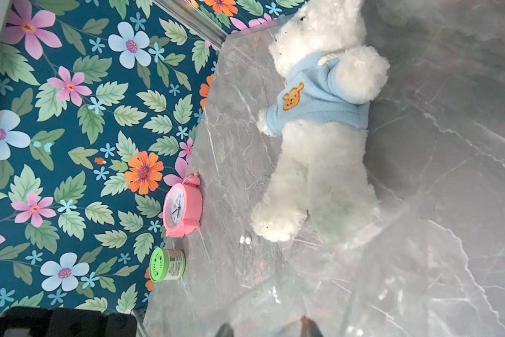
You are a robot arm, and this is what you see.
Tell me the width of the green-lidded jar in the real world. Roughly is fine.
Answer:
79 millimetres
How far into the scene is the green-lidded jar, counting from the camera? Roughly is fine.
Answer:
551 millimetres
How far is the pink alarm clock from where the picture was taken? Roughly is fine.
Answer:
559 millimetres
